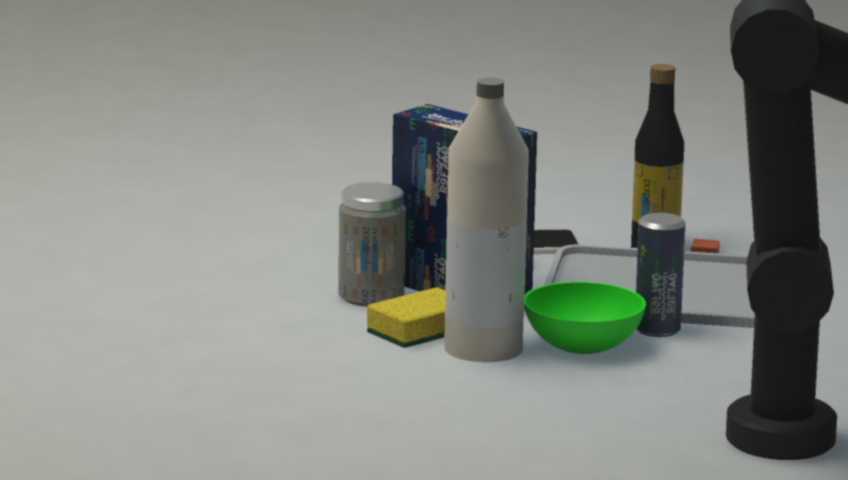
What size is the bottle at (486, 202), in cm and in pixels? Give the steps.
Actual span: about 31.7 cm
Endpoints: (482, 361), (490, 78)
Span in pixels = sqrt((490 - 482)^2 + (361 - 78)^2) = 283 px
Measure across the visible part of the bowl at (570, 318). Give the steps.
Actual span: about 12.6 cm
Endpoints: (528, 318), (641, 318)
Span in pixels = 641 - 528 = 113 px
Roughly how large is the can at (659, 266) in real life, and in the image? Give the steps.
Actual span: about 14.0 cm
Endpoints: (657, 336), (662, 213)
Span in pixels = sqrt((662 - 657)^2 + (336 - 213)^2) = 123 px
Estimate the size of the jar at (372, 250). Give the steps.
Actual span: about 14.1 cm
Endpoints: (372, 182), (372, 303)
Span in pixels = 303 - 182 = 121 px
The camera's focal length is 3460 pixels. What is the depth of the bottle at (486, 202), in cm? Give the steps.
Distance = focal length * actual span / span in pixels = 3460 * 31.7 / 283 = 387.6 cm
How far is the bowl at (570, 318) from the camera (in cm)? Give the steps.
Distance = focal length * actual span / span in pixels = 3460 * 12.6 / 113 = 385.8 cm
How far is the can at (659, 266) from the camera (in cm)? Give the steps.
Distance = focal length * actual span / span in pixels = 3460 * 14.0 / 123 = 393.8 cm
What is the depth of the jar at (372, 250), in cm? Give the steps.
Distance = focal length * actual span / span in pixels = 3460 * 14.1 / 121 = 403.2 cm
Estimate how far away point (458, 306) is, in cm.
383.2
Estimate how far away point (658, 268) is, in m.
3.899
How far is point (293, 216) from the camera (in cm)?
432.9
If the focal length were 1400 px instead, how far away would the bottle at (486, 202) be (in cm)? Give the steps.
Distance = focal length * actual span / span in pixels = 1400 * 31.7 / 283 = 156.8 cm
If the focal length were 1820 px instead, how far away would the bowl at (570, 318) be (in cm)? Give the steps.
Distance = focal length * actual span / span in pixels = 1820 * 12.6 / 113 = 202.9 cm
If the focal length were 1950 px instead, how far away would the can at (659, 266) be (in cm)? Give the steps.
Distance = focal length * actual span / span in pixels = 1950 * 14.0 / 123 = 222.0 cm
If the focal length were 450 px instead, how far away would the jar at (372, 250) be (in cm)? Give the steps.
Distance = focal length * actual span / span in pixels = 450 * 14.1 / 121 = 52.4 cm
